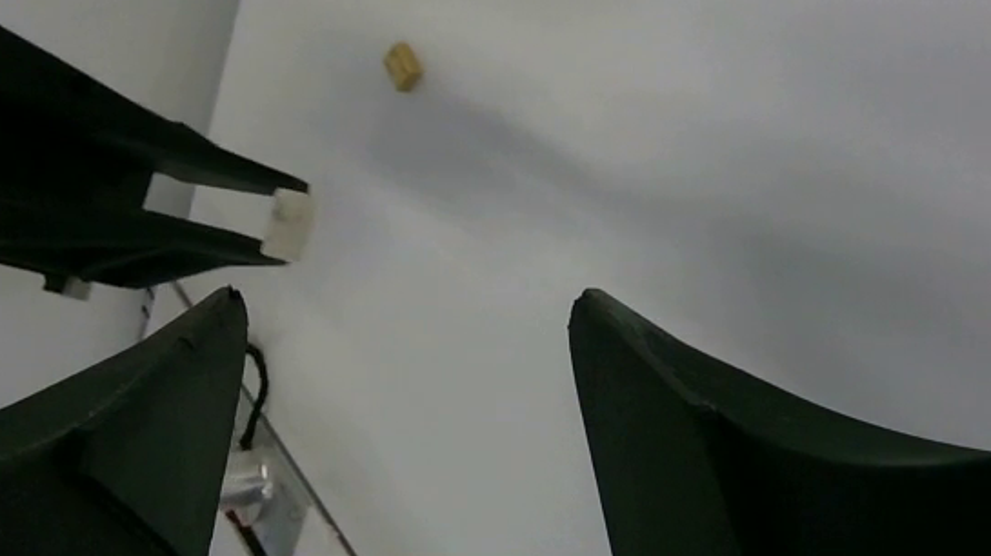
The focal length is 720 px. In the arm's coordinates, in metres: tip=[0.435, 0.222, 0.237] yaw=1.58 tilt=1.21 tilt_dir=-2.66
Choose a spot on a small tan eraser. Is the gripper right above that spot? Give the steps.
Small tan eraser: pixel (402, 66)
Where the gripper would land: (851, 292)
Offset right in the image ≈ -0.286 m
Offset up in the image ≈ 0.169 m
Image right, in the arm's axes = (cos(yaw), sin(yaw)) = (cos(1.58), sin(1.58)) = (-0.009, 1.000)
Image up, in the arm's axes = (-sin(yaw), cos(yaw)) = (-1.000, -0.009)
Move = offset right × image right + offset up × image up = -0.286 × (-0.009, 1.000) + 0.169 × (-1.000, -0.009) = (-0.166, -0.288) m
Goal = tip + move = (0.435, 0.222) + (-0.166, -0.288) = (0.269, -0.066) m
Length of the move = √((-0.166)² + (-0.288)²) = 0.332 m
Lined up (within 0.02 m)? 0.332 ≥ 0.02, so no
